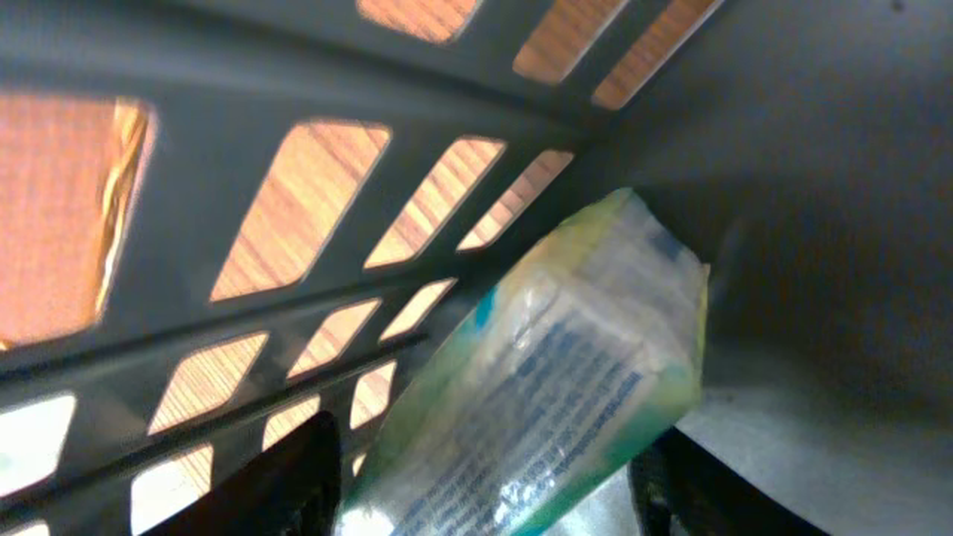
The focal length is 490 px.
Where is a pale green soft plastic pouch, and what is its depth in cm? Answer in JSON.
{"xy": [557, 381], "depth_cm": 6.0}
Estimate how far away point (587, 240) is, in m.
0.07
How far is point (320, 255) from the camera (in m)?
0.06
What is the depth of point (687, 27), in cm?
7.6
